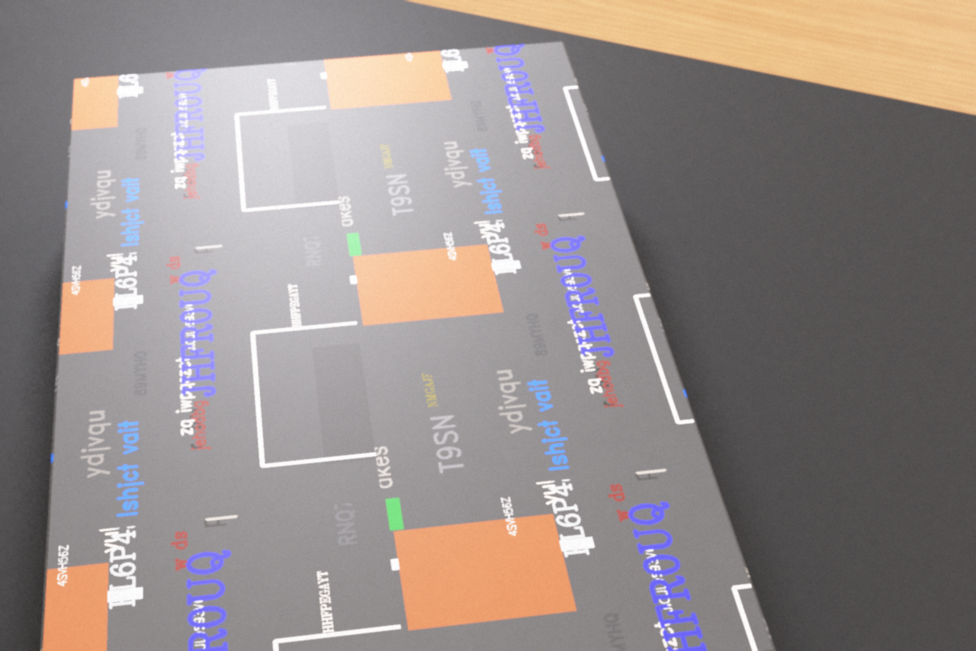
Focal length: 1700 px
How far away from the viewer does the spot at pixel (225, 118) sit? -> 61.5 centimetres.
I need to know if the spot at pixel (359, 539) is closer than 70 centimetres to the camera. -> Yes.
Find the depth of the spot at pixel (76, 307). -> 53.5 centimetres.
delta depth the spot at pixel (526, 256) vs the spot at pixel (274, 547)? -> 9.5 centimetres.
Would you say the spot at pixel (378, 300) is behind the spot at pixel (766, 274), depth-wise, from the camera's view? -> No.
